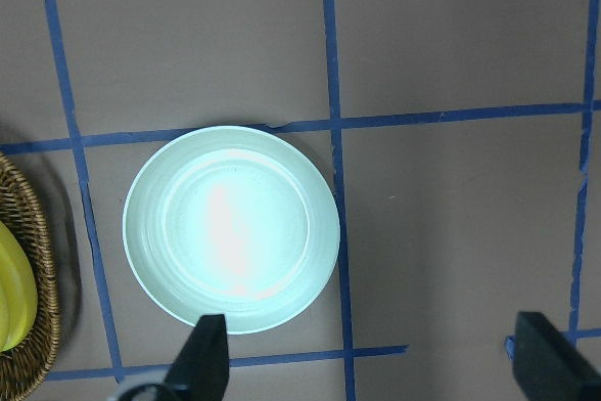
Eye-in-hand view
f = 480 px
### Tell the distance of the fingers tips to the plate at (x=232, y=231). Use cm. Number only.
31.8

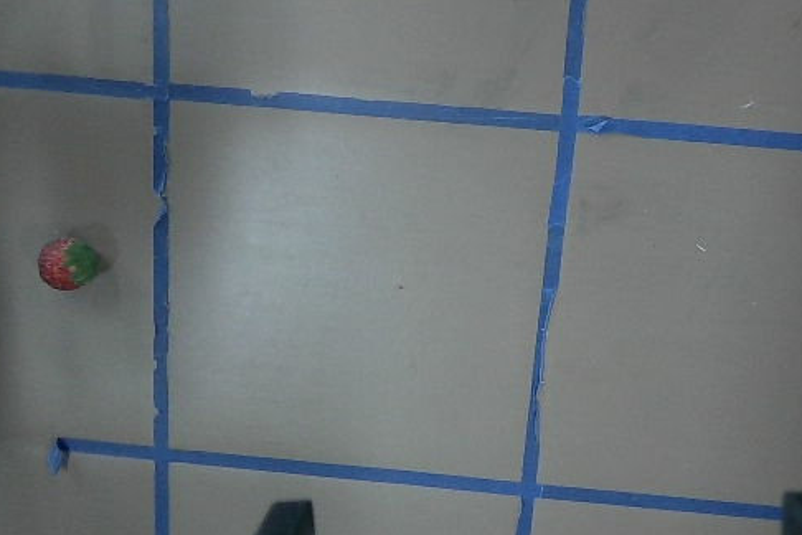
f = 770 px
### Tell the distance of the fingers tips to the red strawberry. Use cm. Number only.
39.6

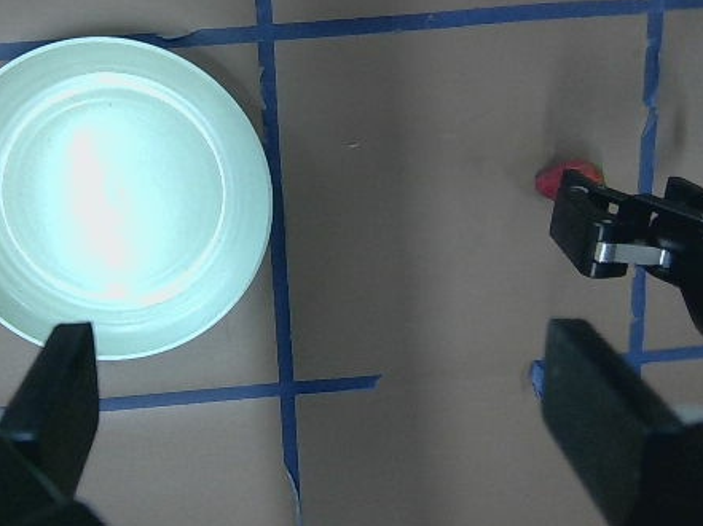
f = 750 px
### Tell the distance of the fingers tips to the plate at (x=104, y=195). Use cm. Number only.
31.9

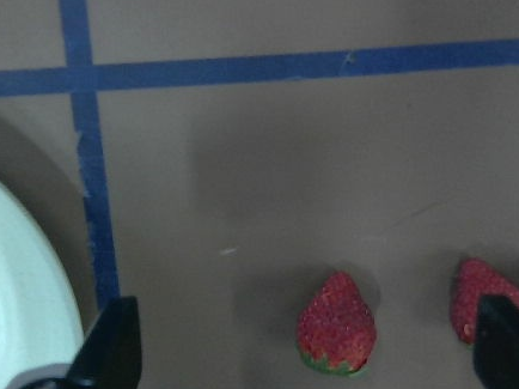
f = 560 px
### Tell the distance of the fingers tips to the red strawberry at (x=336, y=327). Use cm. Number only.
5.6

